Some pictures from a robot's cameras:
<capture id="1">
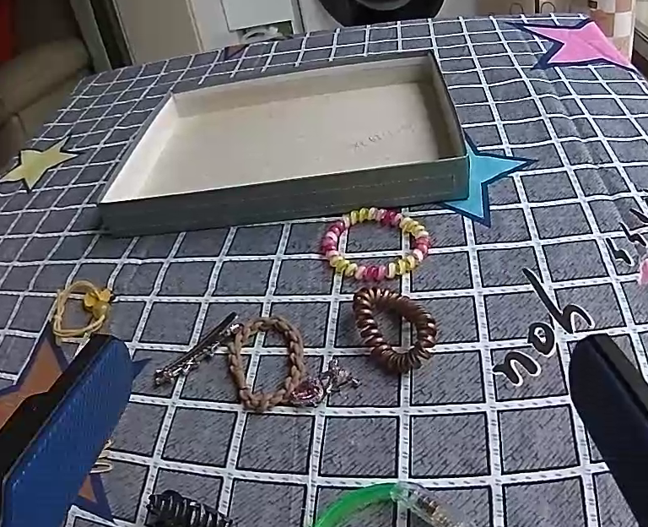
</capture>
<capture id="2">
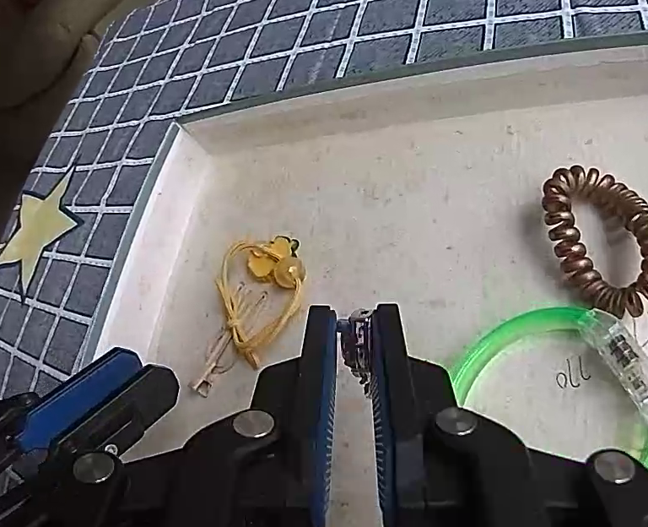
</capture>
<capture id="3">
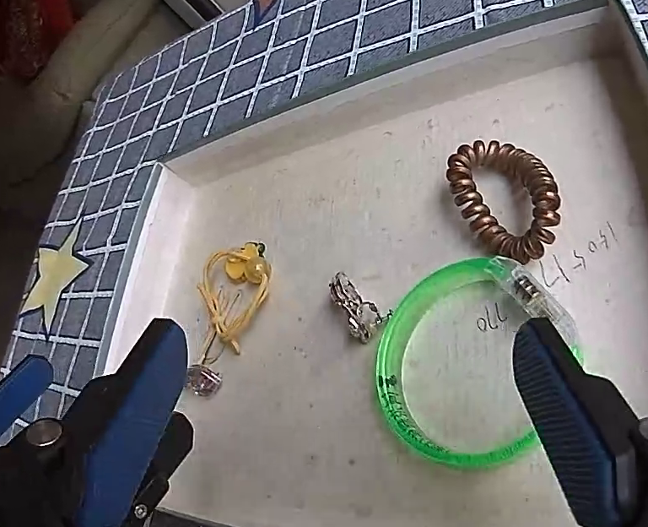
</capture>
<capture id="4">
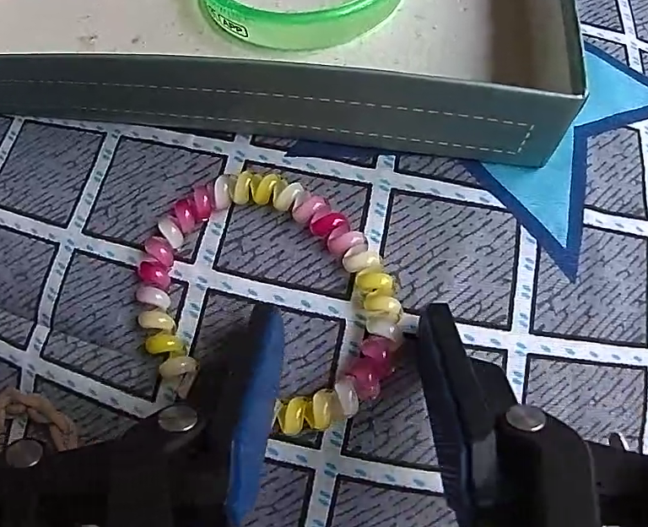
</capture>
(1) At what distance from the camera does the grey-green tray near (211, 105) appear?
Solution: 5.3 inches
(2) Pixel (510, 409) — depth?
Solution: 3.4 inches
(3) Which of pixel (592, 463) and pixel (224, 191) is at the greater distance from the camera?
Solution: Pixel (224, 191)
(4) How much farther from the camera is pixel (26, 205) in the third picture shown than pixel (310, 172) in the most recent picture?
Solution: 54.6 inches
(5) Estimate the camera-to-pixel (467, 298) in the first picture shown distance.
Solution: 11.8 inches
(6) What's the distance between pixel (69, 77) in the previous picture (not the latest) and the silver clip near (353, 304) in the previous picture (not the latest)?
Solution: 43.5 inches
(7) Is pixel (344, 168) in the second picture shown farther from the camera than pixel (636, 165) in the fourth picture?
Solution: Yes
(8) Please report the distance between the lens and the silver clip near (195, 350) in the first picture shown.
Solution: 11.9 inches
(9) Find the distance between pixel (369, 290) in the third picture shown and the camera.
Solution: 9.0 inches
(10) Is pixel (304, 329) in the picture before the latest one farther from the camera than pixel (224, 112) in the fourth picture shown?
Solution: Yes
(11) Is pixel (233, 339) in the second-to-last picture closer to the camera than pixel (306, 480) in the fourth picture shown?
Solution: No
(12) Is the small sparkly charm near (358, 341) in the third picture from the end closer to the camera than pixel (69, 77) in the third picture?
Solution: Yes
